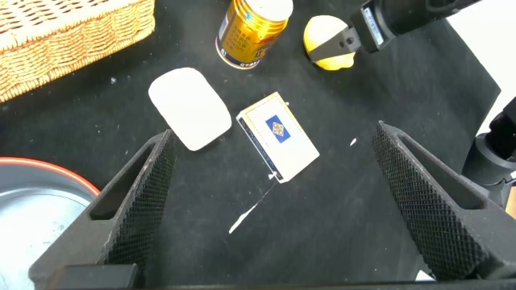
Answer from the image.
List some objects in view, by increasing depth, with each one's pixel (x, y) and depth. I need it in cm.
wicker basket: [42, 42]; 20.4 cm
gray bowl: [39, 200]; 21.4 cm
white soap bar: [184, 97]; 27.4 cm
yellow drink can: [249, 28]; 27.6 cm
white soap bar: [268, 123]; 30.5 cm

